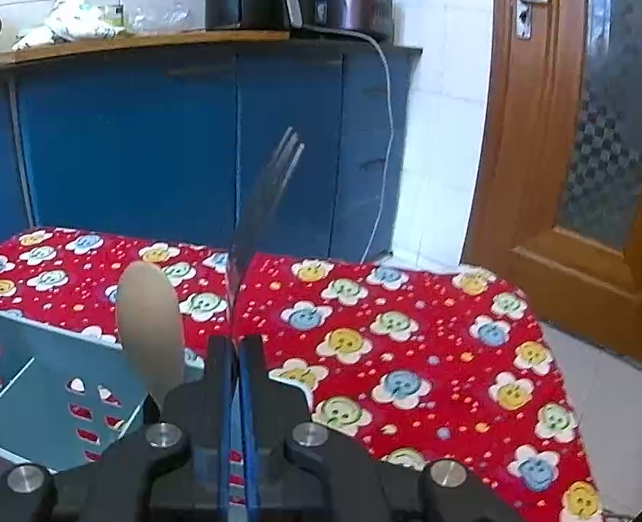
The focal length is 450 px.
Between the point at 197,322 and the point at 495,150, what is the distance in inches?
48.58

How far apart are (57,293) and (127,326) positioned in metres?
0.270

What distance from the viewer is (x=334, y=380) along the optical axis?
0.303 m

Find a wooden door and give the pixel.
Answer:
(607,41)

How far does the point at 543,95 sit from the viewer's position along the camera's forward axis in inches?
45.52

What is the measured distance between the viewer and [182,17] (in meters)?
0.954

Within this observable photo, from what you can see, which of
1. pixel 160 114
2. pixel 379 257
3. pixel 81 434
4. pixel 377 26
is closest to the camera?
pixel 81 434

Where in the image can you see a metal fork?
(266, 203)

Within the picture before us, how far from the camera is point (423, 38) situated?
134.2cm

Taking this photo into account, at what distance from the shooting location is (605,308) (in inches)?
47.94

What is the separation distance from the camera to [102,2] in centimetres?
99.1

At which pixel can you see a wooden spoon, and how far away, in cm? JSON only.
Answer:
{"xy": [149, 319], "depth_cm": 14.4}

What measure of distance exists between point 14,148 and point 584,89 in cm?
139.9

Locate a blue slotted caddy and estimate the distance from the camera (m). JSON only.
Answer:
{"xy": [55, 384], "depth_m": 0.176}

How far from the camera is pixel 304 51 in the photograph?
99.5 cm

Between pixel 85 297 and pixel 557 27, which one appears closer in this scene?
pixel 85 297

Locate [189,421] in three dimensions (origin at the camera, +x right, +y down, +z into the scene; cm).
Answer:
(-2.6, 3.4, 8.6)

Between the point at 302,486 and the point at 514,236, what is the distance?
1.457 metres

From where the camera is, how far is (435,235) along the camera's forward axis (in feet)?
5.244

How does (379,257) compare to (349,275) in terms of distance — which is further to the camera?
(379,257)

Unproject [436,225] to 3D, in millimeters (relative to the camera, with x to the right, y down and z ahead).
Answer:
(420, -122, 1582)

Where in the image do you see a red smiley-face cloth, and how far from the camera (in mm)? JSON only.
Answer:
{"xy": [412, 333], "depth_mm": 357}
